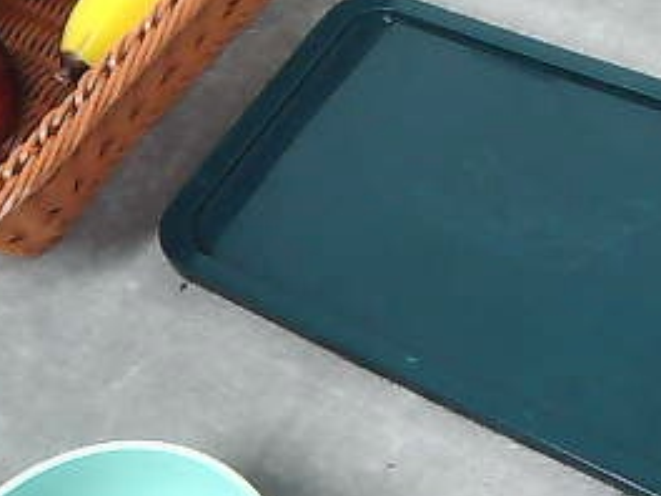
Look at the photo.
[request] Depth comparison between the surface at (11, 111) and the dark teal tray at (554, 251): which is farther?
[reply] surface at (11, 111)
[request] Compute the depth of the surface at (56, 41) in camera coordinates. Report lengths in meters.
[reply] 0.537
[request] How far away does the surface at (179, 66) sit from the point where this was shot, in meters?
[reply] 0.488
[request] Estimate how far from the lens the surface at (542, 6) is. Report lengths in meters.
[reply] 0.495
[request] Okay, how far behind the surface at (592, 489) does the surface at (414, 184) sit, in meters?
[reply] 0.088
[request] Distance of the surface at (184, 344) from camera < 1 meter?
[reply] yes
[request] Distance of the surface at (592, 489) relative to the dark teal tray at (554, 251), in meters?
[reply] 0.095
